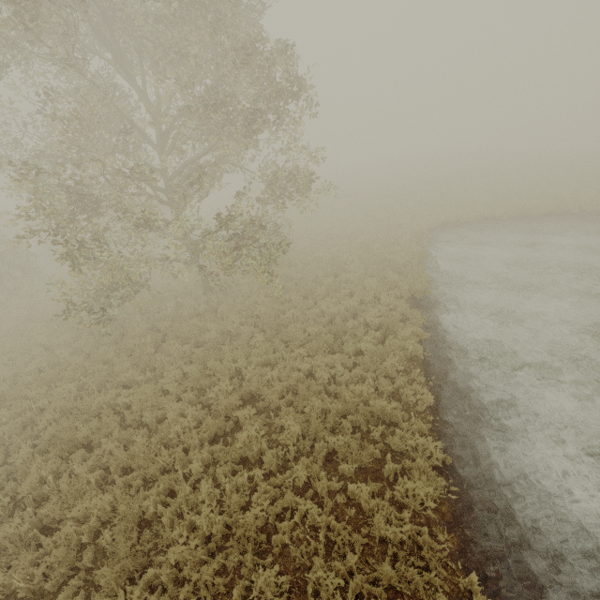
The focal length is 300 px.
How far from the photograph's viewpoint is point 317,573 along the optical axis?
14.5 feet

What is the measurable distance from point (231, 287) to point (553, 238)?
1578cm

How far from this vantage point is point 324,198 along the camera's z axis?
30.2 m

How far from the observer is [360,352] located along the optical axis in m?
9.55

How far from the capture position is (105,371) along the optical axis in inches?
411

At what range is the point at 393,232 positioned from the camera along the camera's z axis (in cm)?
1702

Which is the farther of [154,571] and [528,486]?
[528,486]

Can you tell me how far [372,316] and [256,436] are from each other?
18.7ft

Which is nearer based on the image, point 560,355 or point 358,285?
point 560,355

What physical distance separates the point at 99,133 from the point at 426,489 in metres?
15.3

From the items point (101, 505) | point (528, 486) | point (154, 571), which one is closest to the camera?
point (154, 571)

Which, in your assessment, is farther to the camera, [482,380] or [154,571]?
[482,380]

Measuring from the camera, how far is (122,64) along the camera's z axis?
10258mm

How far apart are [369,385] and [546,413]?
13.3ft

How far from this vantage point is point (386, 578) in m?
4.52

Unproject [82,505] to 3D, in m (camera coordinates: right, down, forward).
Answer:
(-4.33, 4.11, 5.99)

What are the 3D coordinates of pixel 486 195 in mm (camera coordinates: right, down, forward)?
(13753, -7726, 22172)

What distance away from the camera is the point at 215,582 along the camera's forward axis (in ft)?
15.4

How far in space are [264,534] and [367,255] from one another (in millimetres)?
12527

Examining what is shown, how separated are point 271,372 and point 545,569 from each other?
6.41 m

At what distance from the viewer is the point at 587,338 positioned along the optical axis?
8.87 meters

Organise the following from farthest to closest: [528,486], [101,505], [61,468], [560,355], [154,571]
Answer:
[560,355], [61,468], [101,505], [528,486], [154,571]

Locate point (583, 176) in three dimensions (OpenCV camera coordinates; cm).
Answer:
(2029, -882, 2147)
